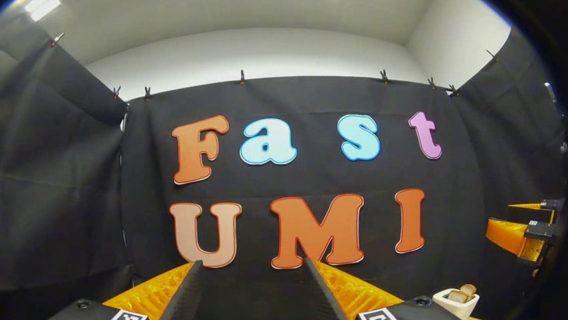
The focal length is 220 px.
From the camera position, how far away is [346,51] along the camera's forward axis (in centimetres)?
171.4

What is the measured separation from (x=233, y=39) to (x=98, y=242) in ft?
6.444

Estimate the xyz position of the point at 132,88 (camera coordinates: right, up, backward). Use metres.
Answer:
(-1.229, 0.729, -1.370)

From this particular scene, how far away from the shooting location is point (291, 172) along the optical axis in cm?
86.2

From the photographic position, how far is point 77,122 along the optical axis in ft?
2.023

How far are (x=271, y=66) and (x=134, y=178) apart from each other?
4.309ft

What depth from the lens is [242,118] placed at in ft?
3.252

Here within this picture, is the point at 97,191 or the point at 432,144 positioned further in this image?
the point at 432,144

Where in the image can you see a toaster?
[457, 302]

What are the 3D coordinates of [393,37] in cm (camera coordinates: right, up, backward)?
(141.4, 171.5, -197.8)

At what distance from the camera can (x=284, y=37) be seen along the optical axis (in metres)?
1.675

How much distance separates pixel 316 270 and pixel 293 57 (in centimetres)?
180.6

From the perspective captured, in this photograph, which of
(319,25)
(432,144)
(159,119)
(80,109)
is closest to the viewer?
(80,109)

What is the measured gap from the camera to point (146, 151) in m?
0.981

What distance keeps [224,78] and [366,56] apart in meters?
1.350

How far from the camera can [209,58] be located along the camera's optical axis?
151.5 cm

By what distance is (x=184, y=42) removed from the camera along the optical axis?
1572mm

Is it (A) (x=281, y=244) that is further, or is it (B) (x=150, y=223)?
(B) (x=150, y=223)
